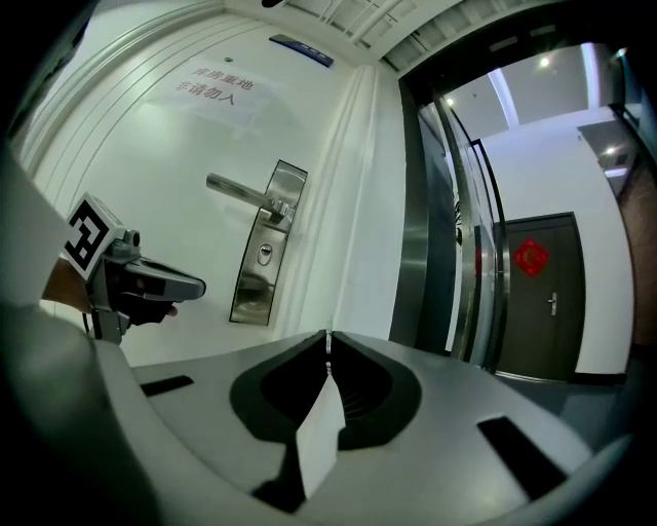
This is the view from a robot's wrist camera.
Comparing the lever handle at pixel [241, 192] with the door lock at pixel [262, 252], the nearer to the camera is the lever handle.
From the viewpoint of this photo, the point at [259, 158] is 27.3 centimetres away.
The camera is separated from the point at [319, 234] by 28.9 centimetres.
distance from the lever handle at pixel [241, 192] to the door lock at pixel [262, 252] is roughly 10.6 centimetres
